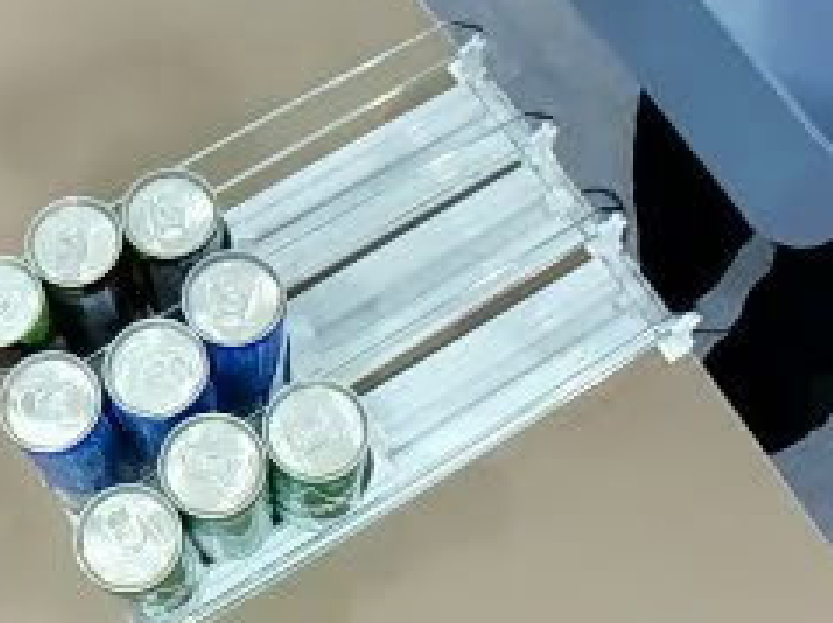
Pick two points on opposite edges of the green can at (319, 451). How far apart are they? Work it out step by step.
Physical size ~ 4.8 cm
Edge pixels: (267, 451), (369, 451)
Size in pixels = 369 - 267 = 102 px
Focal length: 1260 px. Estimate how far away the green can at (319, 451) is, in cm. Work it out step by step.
Depth = focal length * physical size / size in pixels = 1260 * 4.8 / 102 = 59.3 cm
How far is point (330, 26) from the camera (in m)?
0.835
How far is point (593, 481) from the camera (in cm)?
73.0
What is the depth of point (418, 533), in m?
0.723
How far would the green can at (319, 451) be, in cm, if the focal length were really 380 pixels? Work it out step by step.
Depth = focal length * physical size / size in pixels = 380 * 4.8 / 102 = 17.9 cm
